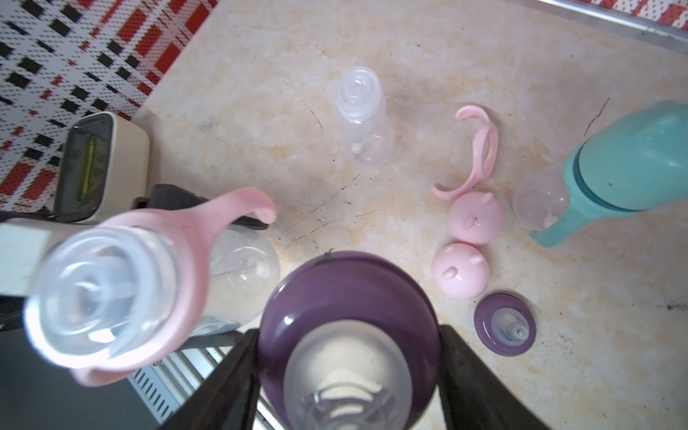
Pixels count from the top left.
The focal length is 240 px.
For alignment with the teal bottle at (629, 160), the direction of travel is right.
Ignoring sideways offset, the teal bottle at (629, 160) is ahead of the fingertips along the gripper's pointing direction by 11.2 centimeters.
